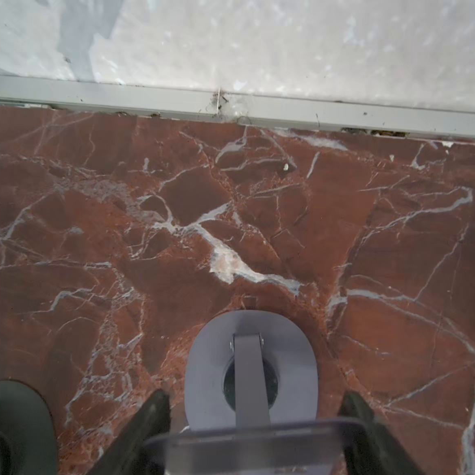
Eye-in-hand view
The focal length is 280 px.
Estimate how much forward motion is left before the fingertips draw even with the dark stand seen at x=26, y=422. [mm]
44 mm
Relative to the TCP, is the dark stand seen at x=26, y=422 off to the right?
no
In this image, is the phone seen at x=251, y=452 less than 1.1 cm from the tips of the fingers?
no
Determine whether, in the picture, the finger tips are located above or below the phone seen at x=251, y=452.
above
